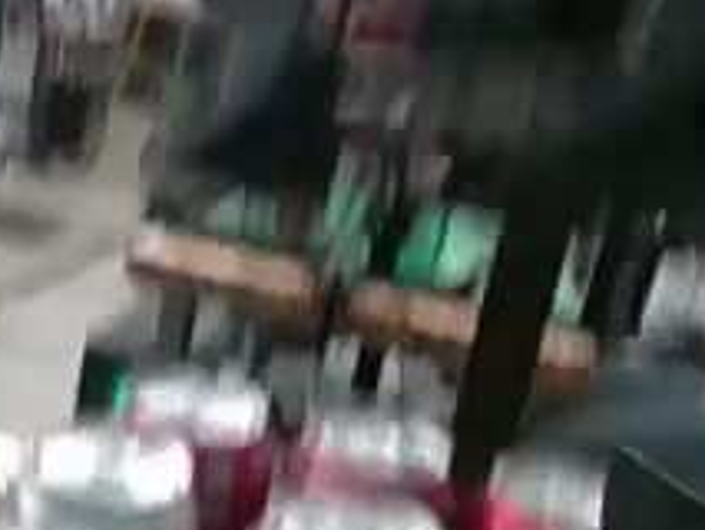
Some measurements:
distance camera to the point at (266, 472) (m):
0.39
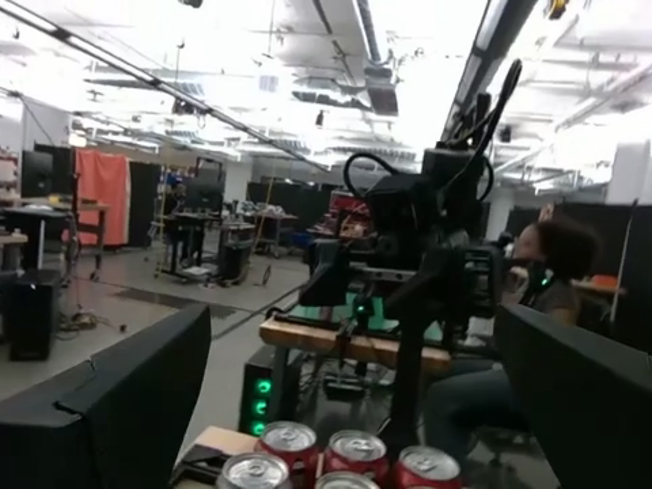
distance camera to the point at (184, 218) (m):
6.07
